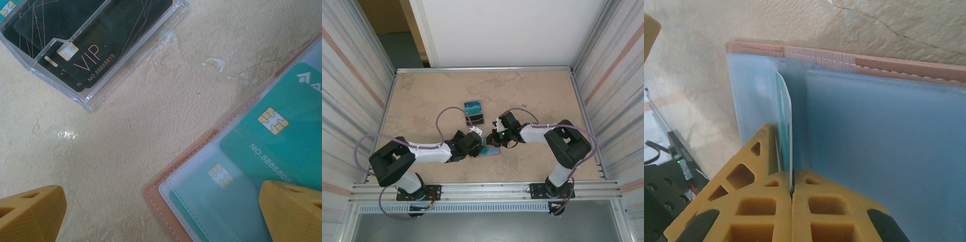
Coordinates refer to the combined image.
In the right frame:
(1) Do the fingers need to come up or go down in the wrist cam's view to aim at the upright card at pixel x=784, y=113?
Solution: up
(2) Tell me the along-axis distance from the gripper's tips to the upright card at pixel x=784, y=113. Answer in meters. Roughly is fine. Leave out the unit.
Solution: 0.03
